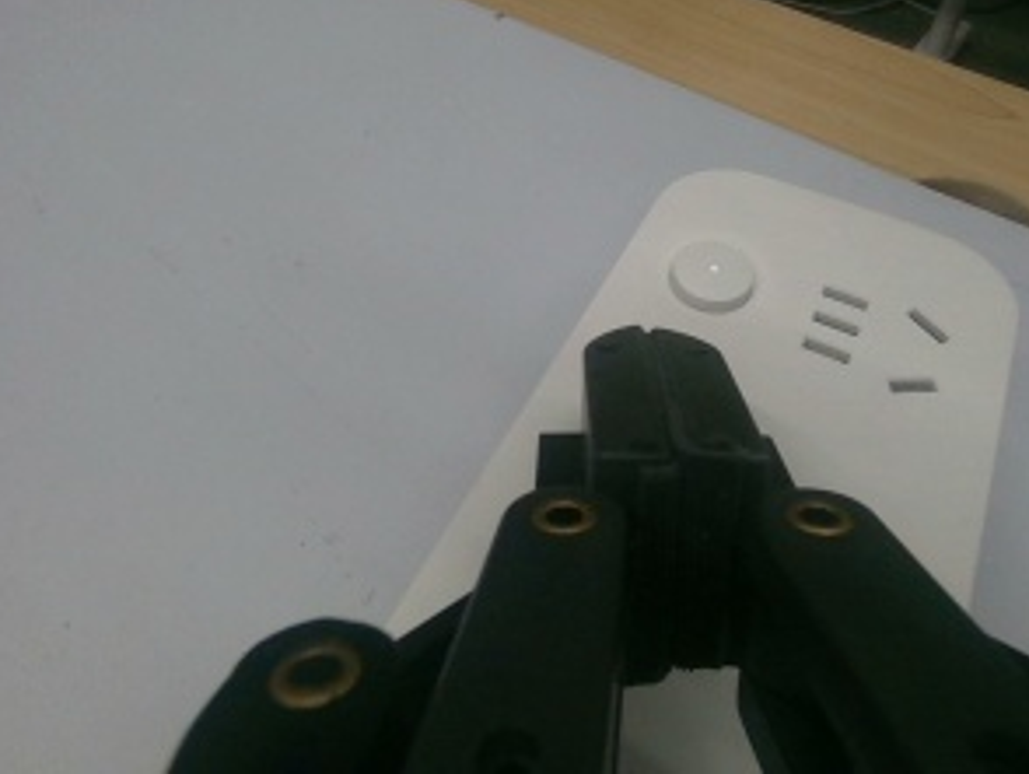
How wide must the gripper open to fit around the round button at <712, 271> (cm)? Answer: Close to 1.5 cm.
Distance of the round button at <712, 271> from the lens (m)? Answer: 0.132 m.
